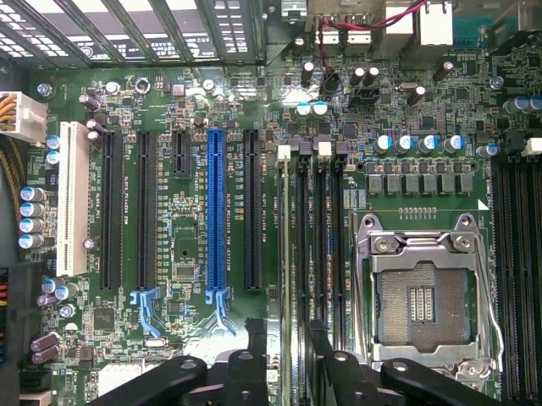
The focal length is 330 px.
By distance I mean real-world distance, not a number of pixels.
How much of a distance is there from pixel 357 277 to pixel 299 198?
5.6cm

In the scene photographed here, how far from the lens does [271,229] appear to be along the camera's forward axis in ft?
0.636

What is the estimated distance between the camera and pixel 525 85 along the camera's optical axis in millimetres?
197

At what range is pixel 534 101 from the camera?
19.0 centimetres

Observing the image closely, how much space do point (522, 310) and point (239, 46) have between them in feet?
0.711

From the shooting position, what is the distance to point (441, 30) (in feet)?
0.555

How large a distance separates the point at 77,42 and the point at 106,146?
0.056 meters

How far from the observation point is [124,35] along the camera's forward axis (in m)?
0.171

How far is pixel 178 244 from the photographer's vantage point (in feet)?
0.636

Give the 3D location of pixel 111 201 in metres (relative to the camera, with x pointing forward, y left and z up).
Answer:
(0.194, 0.093, 0.003)

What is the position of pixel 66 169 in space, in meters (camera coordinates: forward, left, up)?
(0.184, 0.114, 0.021)

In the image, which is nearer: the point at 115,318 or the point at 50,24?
the point at 50,24

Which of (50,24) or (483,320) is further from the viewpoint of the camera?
(483,320)

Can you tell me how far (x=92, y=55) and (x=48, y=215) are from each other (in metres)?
0.097

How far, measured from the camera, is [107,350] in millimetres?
191

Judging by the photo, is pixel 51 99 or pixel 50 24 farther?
pixel 51 99

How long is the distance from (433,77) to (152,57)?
166 mm

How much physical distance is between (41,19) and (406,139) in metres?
0.195

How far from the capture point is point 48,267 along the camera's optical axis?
0.192 m

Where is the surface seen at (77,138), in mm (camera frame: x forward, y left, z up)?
(186, 109, 39)

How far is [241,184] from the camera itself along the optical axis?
0.195 m
